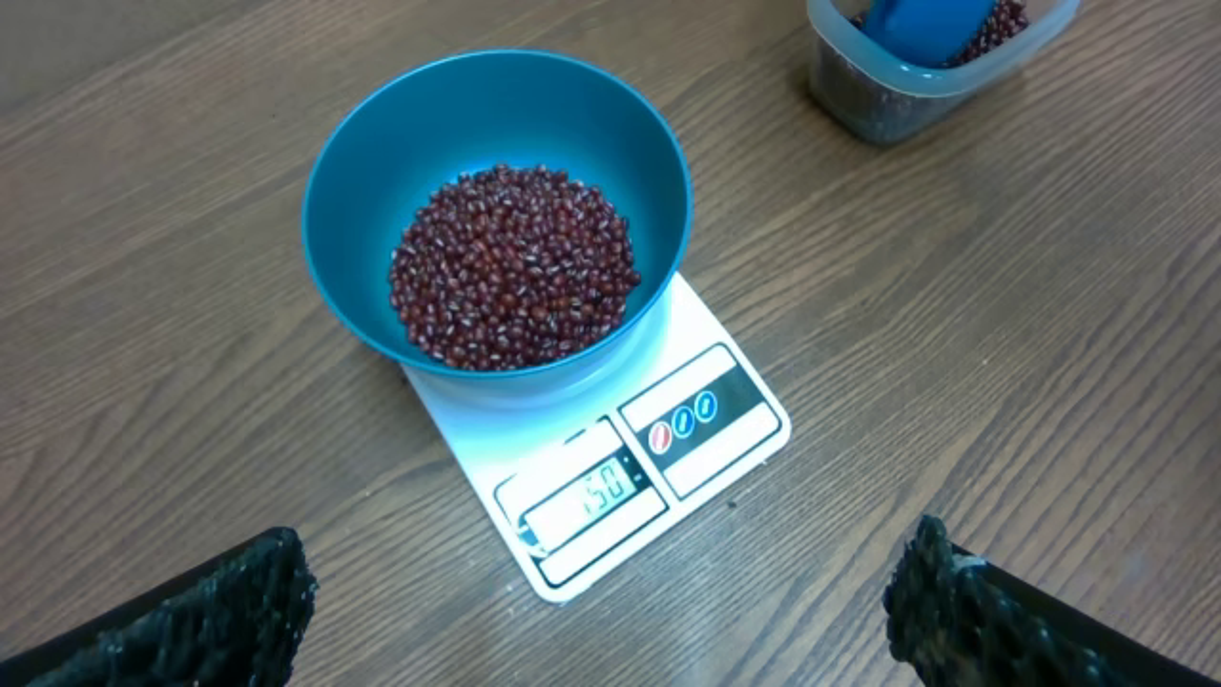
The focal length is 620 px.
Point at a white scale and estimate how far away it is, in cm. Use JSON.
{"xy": [596, 458], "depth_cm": 30.6}
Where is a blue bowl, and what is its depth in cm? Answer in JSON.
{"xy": [523, 107], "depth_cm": 31.9}
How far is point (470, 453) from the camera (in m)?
0.305
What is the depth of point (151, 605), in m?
0.068
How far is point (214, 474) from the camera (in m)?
0.320
